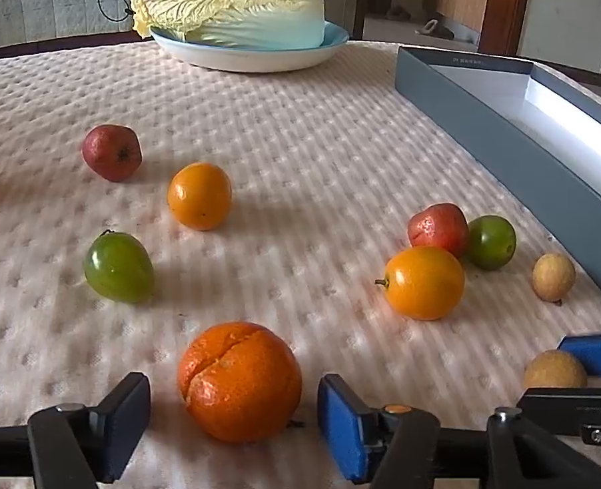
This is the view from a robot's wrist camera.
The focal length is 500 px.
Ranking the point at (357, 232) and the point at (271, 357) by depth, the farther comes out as the point at (357, 232).
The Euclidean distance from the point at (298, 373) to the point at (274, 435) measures 2.4 cm.
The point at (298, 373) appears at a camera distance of 15.1 cm.
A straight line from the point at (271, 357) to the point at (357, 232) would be 12.4 cm long.
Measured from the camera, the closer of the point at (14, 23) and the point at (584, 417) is the point at (584, 417).
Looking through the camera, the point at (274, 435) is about 15.5 cm away.
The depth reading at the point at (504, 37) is 244.8 cm.
